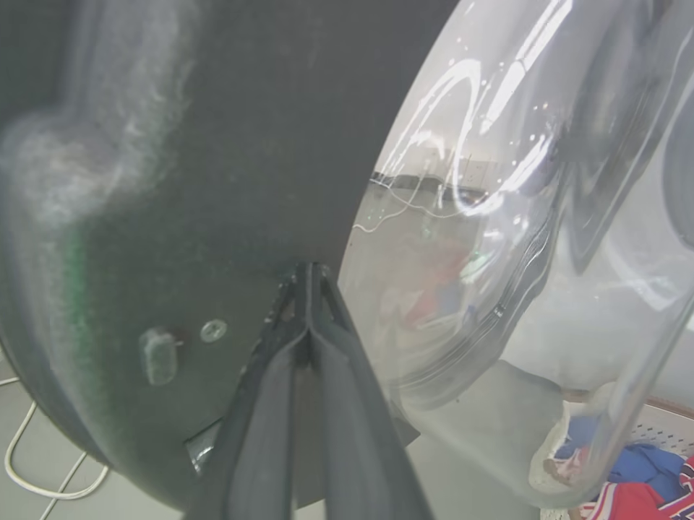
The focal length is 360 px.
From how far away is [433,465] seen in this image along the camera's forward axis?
1.838ft

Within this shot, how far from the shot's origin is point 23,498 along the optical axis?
51.7 centimetres

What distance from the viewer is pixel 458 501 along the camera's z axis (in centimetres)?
52.4

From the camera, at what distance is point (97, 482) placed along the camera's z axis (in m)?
0.54

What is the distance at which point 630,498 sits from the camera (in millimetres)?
434

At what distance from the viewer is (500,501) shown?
520mm

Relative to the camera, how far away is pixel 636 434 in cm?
49.5

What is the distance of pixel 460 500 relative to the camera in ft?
1.72

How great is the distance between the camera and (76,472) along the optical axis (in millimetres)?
547
